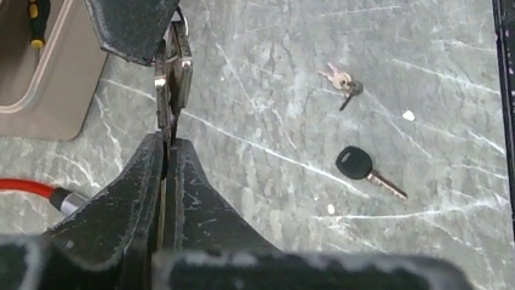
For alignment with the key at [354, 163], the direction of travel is right.
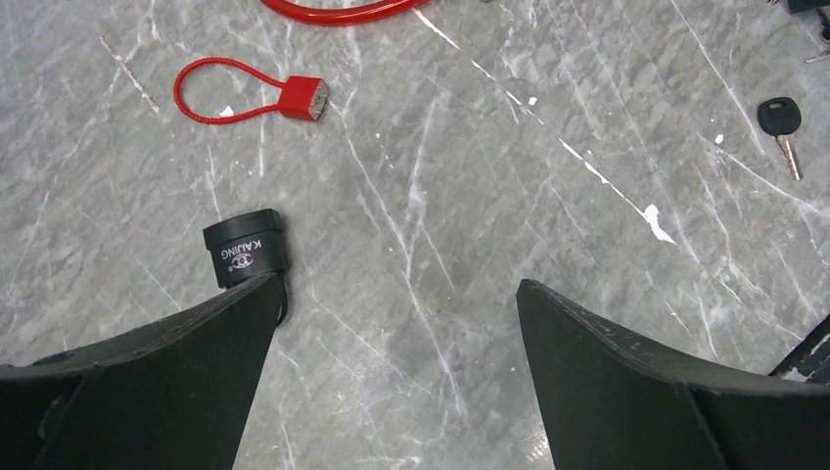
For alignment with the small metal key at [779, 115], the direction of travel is right.
